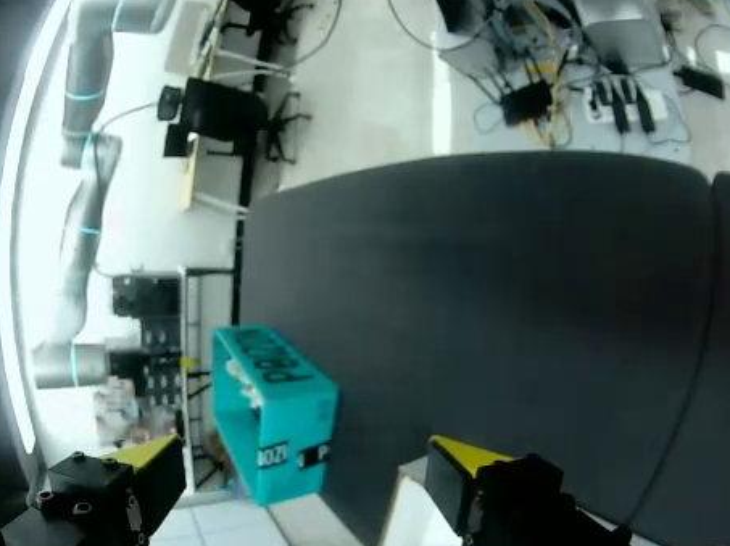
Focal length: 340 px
Which is more close to camera, point (194, 334) or the white shoebox at (411, 538)? Answer: The white shoebox at (411, 538).
Let me check the distance from the teal box at (274, 417) to the white shoebox at (411, 538). Answer in cm. A rough figure will do. Answer: 32 cm.
Range to point (456, 359)? Answer in cm. A rough figure will do. Answer: 42 cm.
distance point (518, 285) and point (194, 334)
Answer in cm. A rough figure will do. Answer: 336 cm.
Camera-to-point (141, 297) range? Answer in cm. A rough figure will do. Answer: 239 cm.
